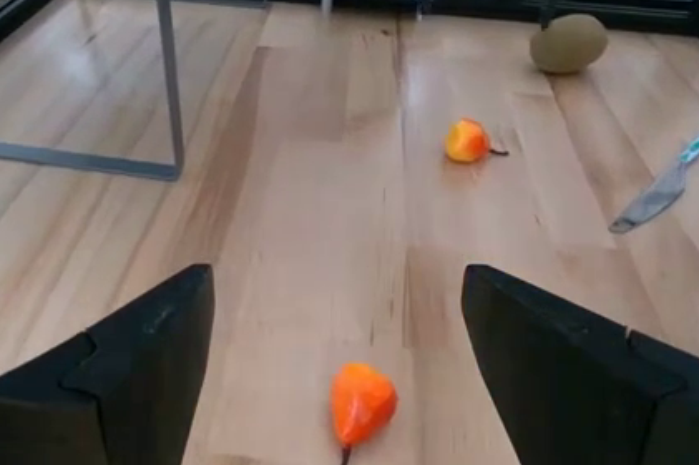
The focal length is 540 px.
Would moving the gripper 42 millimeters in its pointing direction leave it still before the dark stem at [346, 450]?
yes
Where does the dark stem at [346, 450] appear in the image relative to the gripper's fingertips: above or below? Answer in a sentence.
In the image, the dark stem at [346, 450] is below the gripper's fingertips.
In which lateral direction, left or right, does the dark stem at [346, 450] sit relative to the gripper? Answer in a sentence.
The dark stem at [346, 450] lies to the gripper's right.
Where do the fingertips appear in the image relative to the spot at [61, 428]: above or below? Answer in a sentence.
The fingertips appear above the spot at [61, 428] in the image.
